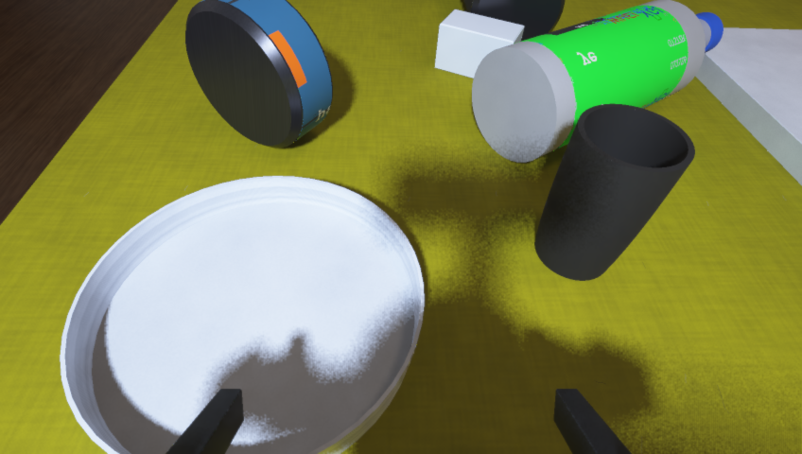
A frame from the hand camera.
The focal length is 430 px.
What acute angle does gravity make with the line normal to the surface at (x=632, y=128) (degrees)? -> 90 degrees
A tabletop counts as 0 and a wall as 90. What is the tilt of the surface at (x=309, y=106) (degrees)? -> 85 degrees
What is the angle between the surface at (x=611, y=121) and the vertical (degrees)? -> 0 degrees
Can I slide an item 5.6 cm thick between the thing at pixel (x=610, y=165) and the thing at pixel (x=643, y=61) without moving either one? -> no
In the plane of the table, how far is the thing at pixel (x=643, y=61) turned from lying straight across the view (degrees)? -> 34 degrees
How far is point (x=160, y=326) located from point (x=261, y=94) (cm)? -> 12.8 cm
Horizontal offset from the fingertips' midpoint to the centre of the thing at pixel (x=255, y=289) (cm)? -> 8.0 cm
